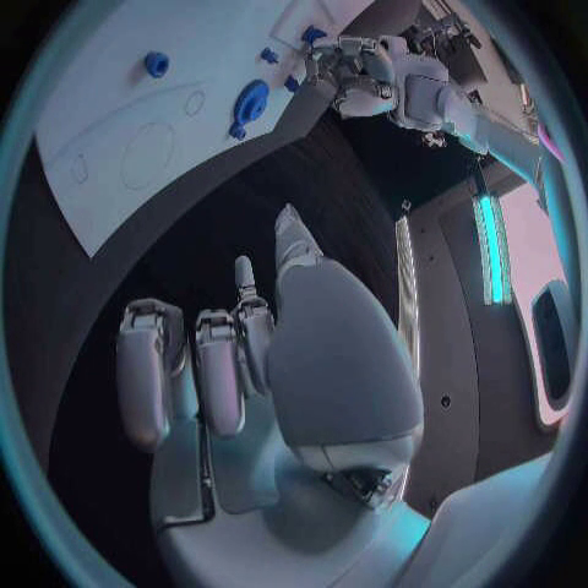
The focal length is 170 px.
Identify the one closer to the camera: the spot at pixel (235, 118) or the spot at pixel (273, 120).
spot at pixel (235, 118)
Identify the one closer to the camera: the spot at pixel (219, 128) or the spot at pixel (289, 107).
spot at pixel (219, 128)
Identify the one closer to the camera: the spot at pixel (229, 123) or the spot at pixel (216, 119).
spot at pixel (216, 119)
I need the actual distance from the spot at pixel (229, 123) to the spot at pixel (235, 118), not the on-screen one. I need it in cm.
1.1
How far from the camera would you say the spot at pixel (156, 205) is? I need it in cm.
17.4
